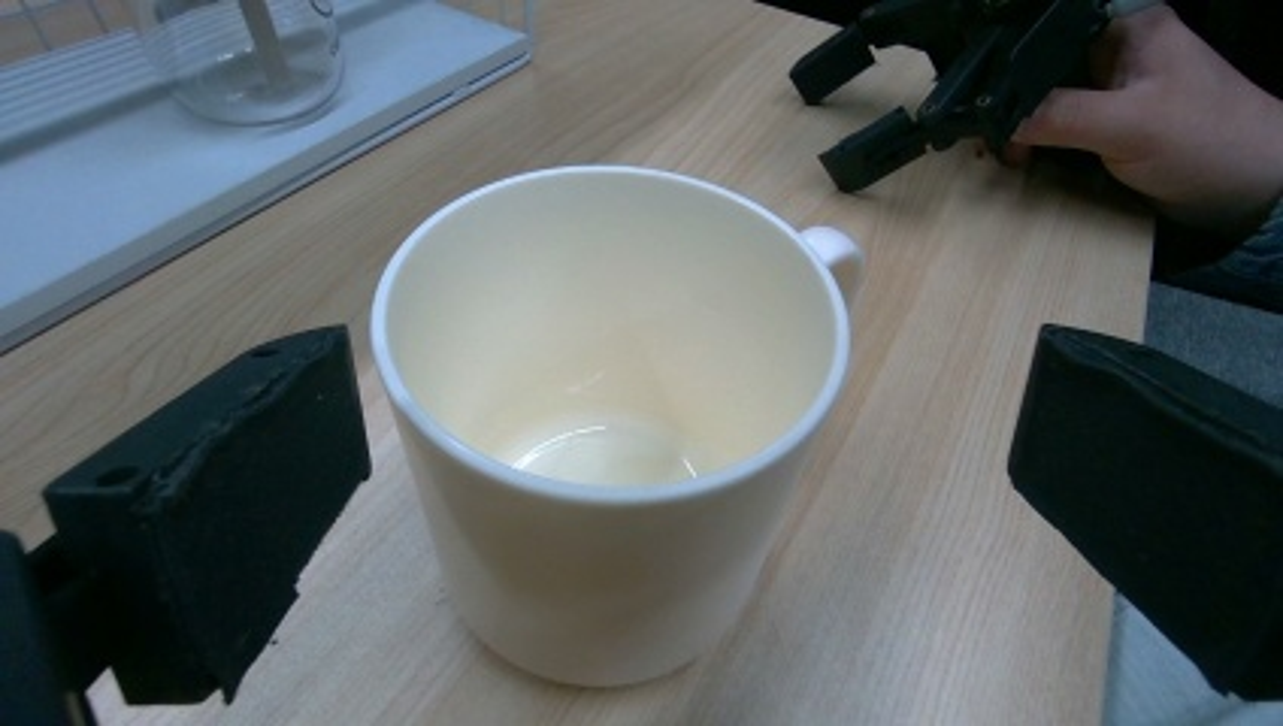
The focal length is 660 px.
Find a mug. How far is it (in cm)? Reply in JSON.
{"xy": [612, 328], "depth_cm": 17.2}
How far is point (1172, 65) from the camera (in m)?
0.271
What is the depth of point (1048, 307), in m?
0.267
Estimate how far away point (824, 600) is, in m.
0.178
